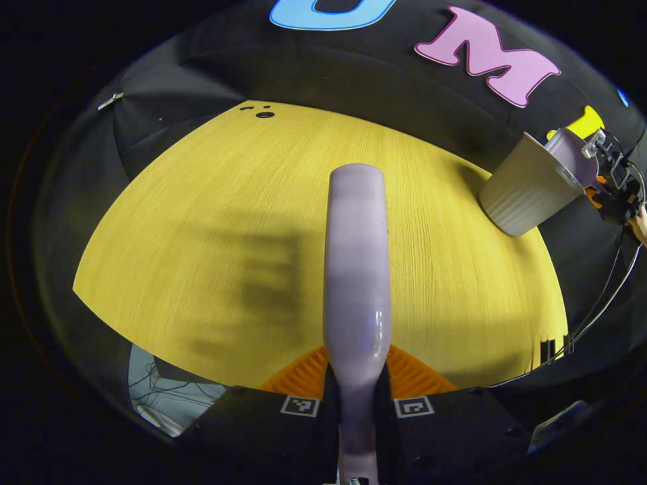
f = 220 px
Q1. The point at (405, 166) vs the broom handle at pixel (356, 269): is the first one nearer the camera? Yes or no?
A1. no

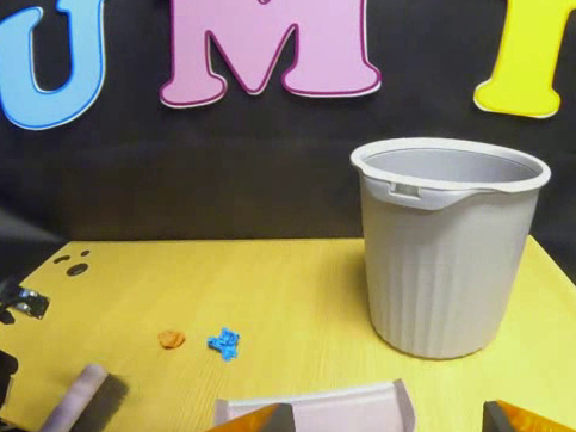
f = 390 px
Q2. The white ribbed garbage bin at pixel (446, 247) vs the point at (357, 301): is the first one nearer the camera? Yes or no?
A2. yes

